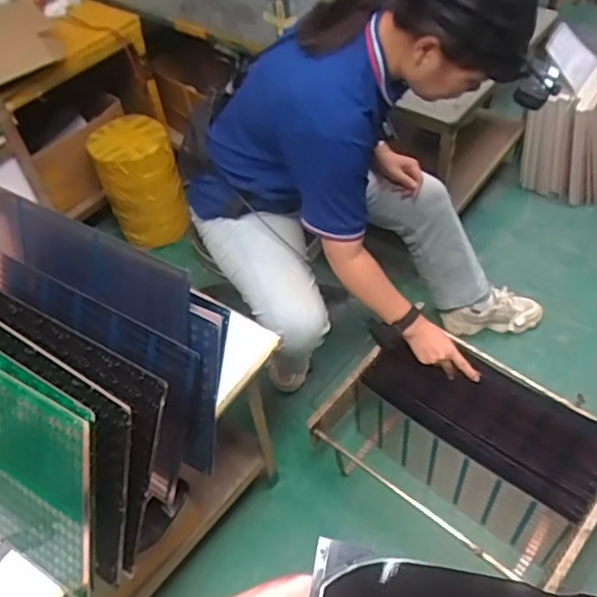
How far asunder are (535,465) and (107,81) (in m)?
1.560

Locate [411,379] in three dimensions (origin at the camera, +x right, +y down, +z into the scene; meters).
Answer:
(0.239, 0.170, 1.280)

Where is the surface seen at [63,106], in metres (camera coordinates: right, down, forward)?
(-0.739, -0.604, 1.907)

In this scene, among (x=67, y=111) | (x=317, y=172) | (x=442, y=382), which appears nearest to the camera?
(x=317, y=172)

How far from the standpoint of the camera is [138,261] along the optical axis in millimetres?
761

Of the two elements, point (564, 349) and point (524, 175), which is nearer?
point (564, 349)

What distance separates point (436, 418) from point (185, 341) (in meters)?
0.655

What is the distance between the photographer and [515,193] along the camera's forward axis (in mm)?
2043

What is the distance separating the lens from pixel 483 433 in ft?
4.071

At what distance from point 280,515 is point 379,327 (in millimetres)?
505

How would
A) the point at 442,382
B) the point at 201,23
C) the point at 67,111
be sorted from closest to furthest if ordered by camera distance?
the point at 442,382 < the point at 201,23 < the point at 67,111

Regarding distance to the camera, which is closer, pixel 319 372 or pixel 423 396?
pixel 423 396

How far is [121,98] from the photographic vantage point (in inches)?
74.43

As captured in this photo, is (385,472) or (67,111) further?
(67,111)

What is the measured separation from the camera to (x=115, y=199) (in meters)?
1.812

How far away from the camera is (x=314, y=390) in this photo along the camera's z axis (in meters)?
1.585

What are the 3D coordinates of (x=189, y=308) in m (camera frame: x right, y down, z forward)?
(-0.133, 0.012, 0.746)

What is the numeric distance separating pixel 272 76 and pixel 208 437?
0.614m

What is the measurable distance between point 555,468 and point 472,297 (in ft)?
1.791

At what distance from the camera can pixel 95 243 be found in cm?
78.7

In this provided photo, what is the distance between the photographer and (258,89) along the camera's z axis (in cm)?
107.6

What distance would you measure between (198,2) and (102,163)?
1.654 ft

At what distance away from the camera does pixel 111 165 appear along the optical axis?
170.3 centimetres
